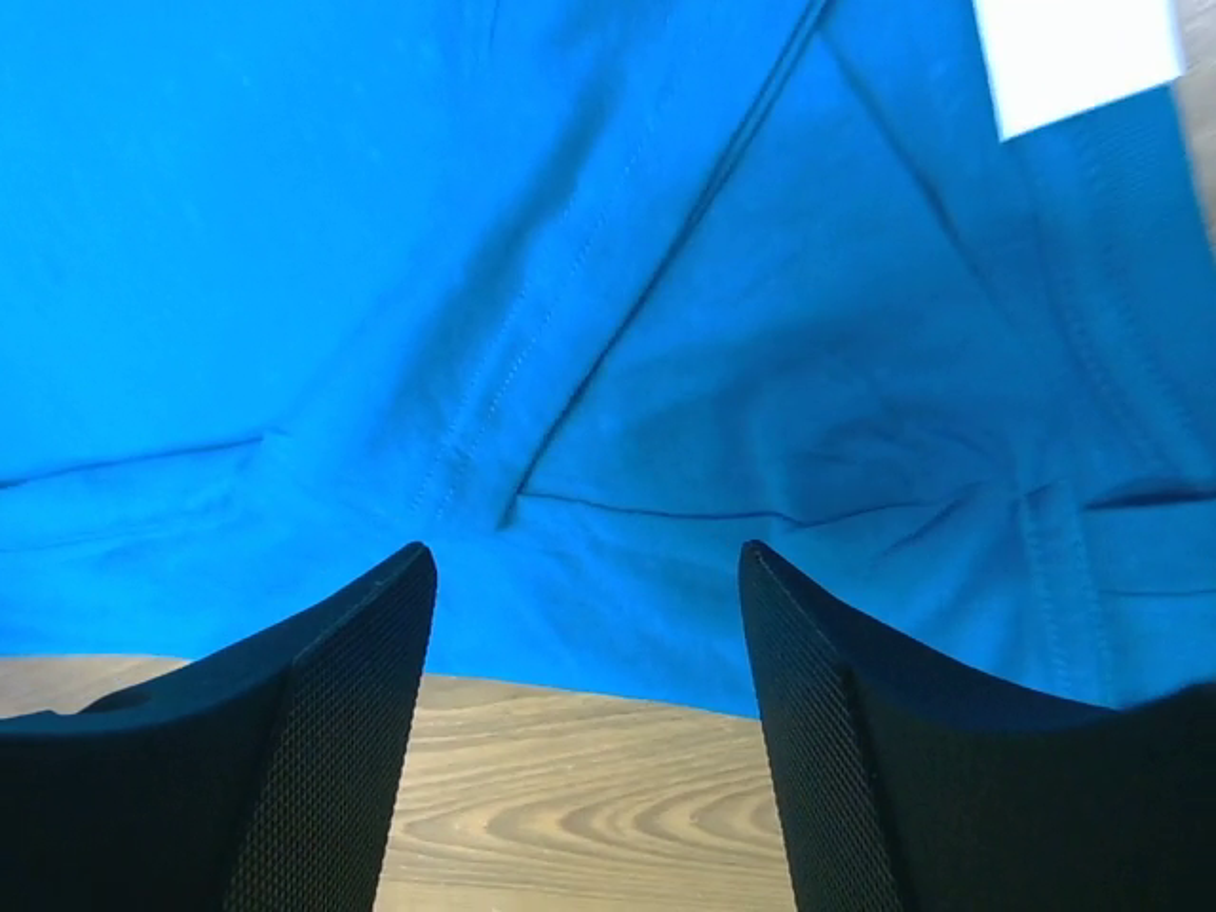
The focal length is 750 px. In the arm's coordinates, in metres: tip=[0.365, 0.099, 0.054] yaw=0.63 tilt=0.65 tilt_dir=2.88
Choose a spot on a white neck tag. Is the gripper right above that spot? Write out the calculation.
White neck tag: pixel (1066, 57)
Spot straight below the gripper: (654, 488)
Gap right in the picture ≈ 0.071 m
Gap up in the picture ≈ 0.088 m
Picture right, in the arm's axes = (cos(yaw), sin(yaw)) = (cos(0.63), sin(0.63)) = (0.808, 0.589)
Picture up, in the arm's axes = (-sin(yaw), cos(yaw)) = (-0.589, 0.808)
Move = gap right · picture right + gap up · picture up = 0.071 · (0.808, 0.589) + 0.088 · (-0.589, 0.808) = (0.006, 0.113) m
New position = tip + move = (0.365, 0.099) + (0.006, 0.113) = (0.371, 0.212) m
Length of the move = √(0.006² + 0.113²) = 0.113 m
Lined up (within 0.02 m)? 0.113 ≥ 0.02, so no
